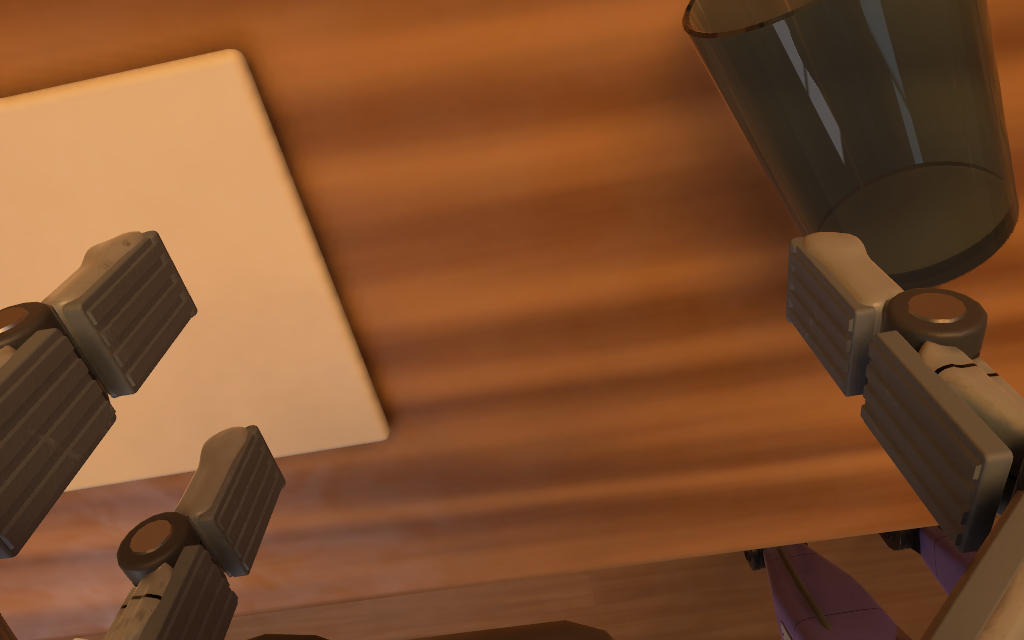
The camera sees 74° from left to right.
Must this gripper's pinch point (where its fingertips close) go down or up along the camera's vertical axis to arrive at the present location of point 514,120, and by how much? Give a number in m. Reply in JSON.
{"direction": "up", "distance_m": 0.066}

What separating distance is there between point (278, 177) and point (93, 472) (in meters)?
0.168

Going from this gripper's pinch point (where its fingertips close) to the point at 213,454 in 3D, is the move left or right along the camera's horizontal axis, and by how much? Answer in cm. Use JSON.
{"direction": "left", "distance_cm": 6.7}

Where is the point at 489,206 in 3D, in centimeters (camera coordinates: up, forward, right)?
(4.0, 23.6, -0.8)

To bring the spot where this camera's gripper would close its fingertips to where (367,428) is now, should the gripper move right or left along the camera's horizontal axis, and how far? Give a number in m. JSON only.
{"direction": "left", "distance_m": 0.057}

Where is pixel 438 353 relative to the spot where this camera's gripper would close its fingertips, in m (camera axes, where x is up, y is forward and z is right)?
(-0.012, 0.115, -0.026)

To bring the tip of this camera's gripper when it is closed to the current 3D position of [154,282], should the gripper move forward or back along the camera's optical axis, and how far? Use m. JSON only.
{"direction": "back", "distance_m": 0.020}

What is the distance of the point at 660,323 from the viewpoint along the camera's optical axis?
26.4 centimetres

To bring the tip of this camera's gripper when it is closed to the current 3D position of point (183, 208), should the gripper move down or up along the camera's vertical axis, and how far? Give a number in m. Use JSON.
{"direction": "up", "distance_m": 0.038}

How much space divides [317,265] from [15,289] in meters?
0.108

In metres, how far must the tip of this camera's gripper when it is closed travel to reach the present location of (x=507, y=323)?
0.108

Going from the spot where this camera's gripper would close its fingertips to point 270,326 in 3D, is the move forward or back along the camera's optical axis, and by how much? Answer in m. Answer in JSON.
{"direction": "forward", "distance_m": 0.097}

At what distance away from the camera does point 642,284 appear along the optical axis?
0.834 feet

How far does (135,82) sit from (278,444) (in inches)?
5.83

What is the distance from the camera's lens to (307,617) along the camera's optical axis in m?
1.120

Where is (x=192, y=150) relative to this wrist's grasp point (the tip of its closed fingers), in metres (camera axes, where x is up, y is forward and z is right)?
(0.055, 0.061, -0.099)

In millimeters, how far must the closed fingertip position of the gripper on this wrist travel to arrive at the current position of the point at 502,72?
97

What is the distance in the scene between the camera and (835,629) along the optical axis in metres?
0.649

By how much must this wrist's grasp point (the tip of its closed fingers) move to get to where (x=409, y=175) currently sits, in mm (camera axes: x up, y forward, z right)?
(50, 75, -32)

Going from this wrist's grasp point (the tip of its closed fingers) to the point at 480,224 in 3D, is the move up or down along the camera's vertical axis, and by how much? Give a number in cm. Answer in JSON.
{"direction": "up", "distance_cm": 3.5}
